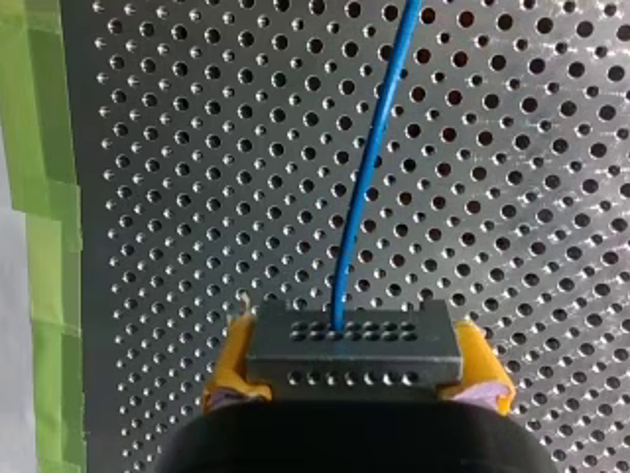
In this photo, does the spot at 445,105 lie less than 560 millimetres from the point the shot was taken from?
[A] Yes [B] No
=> [A] Yes
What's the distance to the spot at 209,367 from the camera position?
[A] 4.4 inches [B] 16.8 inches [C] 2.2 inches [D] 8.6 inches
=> [B] 16.8 inches
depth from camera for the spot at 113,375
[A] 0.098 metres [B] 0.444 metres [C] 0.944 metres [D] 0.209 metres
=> [B] 0.444 metres
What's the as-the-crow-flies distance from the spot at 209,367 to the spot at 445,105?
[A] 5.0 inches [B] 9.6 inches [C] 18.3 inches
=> [B] 9.6 inches
